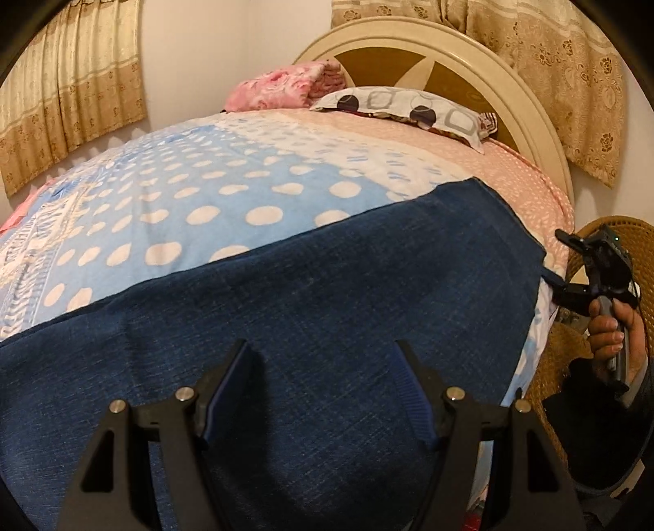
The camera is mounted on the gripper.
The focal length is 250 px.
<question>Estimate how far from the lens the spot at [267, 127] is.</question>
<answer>54.7 centimetres.</answer>
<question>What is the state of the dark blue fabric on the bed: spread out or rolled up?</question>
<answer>Spread out</answer>
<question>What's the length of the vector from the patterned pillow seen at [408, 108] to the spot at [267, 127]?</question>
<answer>42.7 centimetres.</answer>
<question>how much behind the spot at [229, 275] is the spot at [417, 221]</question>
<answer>4.9 centimetres.</answer>
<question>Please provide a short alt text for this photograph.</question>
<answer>A robot gripper's view of a bed with dark blue fabric laid over a polka-dot cover, while a hand holds a black device at the right.</answer>
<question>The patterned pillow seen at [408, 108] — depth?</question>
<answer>59.7 centimetres.</answer>
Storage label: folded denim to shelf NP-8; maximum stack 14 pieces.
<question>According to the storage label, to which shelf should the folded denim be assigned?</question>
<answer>Shelf NP-8</answer>
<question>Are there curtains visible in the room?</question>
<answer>Yes, patterned curtains are visible in the room.</answer>
